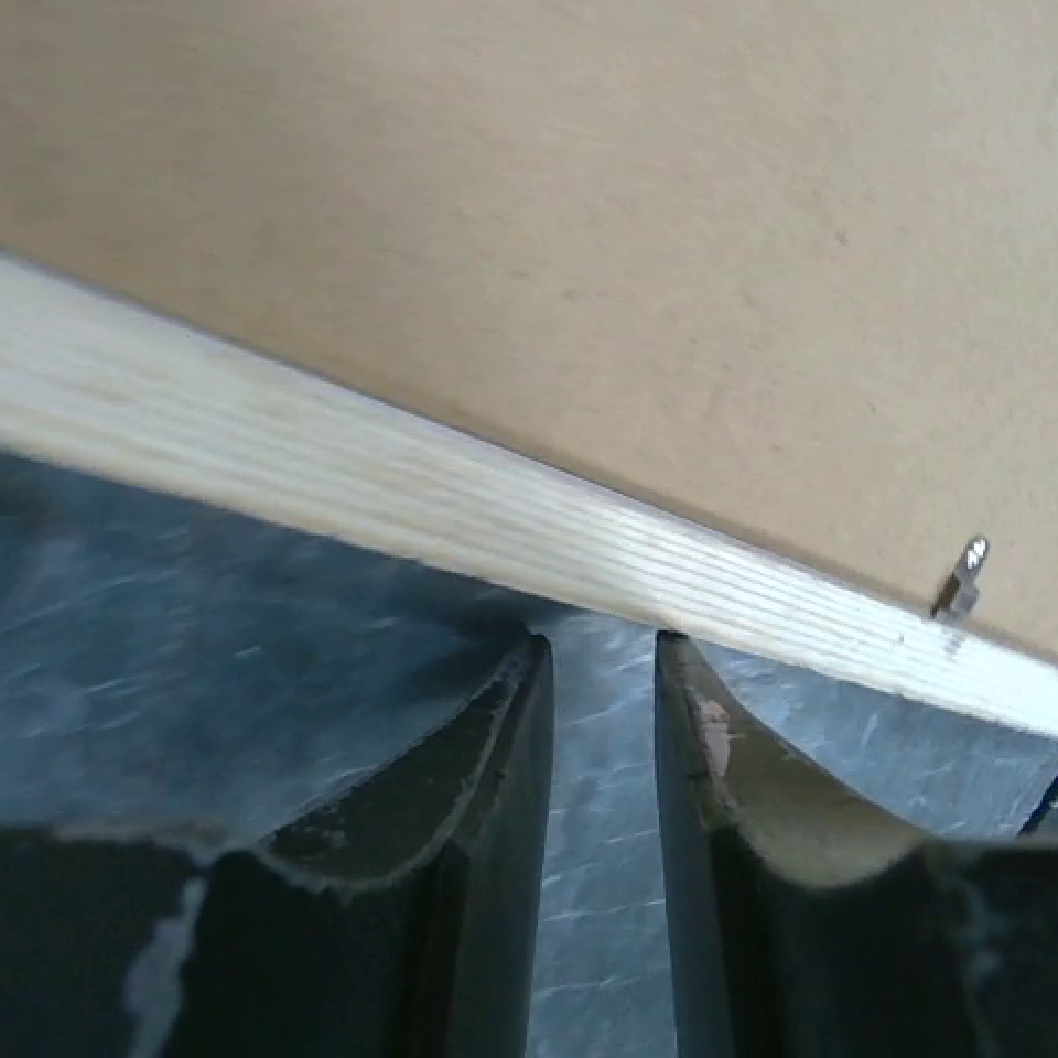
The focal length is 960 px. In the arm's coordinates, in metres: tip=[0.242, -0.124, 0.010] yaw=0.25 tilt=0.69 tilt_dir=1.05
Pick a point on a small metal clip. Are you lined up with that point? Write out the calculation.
Small metal clip: at (955, 605)
Where the gripper would land if lowered straight down: (580, 635)
Error right in the picture ≈ 0.087 m
Error up in the picture ≈ -0.017 m (as if seen from straight overhead; perspective puts the point's pixel above the landing spot)
Picture right, in the arm's axes = (cos(yaw), sin(yaw)) = (cos(0.25), sin(0.25)) = (0.969, 0.247)
Picture up, in the arm's axes = (-sin(yaw), cos(yaw)) = (-0.247, 0.969)
Move = error right × picture right + error up × picture up = 0.087 × (0.969, 0.247) + (-0.017) × (-0.247, 0.969) = (0.089, 0.005) m
Target = tip + move = (0.242, -0.124) + (0.089, 0.005) = (0.331, -0.119) m
Length of the move = √(0.089² + 0.005²) = 0.089 m
Lined up (within 0.02 m)? 0.089 ≥ 0.02, so no
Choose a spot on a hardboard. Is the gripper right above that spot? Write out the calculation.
Hardboard: at (871, 270)
Where the gripper would land if lowered straight down: (580, 635)
Error right in the picture ≈ 0.052 m
Error up in the picture ≈ 0.054 m
Picture right, in the arm's axes = (cos(yaw), sin(yaw)) = (cos(0.25), sin(0.25)) = (0.969, 0.247)
Picture up, in the arm's axes = (-sin(yaw), cos(yaw)) = (-0.247, 0.969)
Move = error right × picture right + error up × picture up = 0.052 × (0.969, 0.247) + 0.054 × (-0.247, 0.969) = (0.037, 0.065) m
Target = tip + move = (0.242, -0.124) + (0.037, 0.065) = (0.279, -0.059) m
Length of the move = √(0.037² + 0.065²) = 0.075 m
Lined up (within 0.02 m)? 0.075 ≥ 0.02, so no
